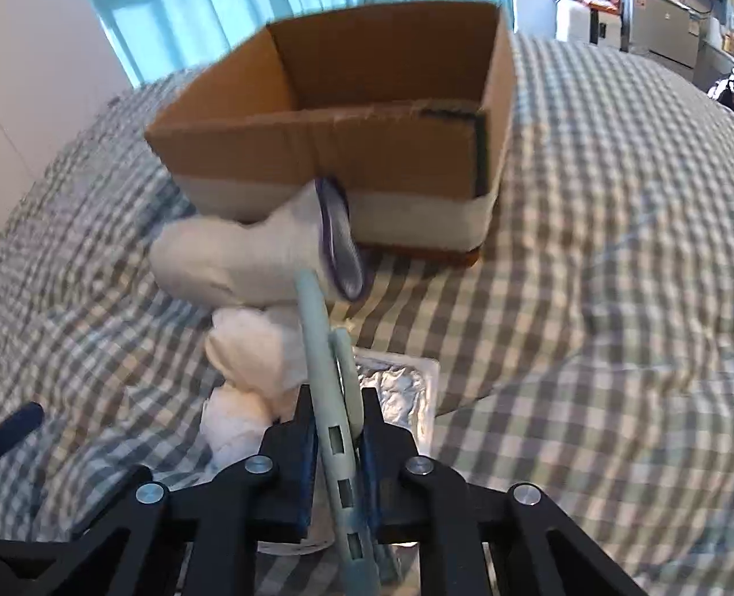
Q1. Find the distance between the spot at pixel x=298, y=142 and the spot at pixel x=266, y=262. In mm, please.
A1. 60mm

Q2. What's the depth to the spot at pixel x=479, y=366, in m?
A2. 0.175m

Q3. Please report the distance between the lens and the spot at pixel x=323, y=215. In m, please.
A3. 0.159m

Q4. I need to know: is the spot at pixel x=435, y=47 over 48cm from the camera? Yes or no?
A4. no

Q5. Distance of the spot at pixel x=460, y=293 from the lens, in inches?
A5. 7.8in

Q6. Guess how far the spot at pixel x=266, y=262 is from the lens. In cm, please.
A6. 16.6cm

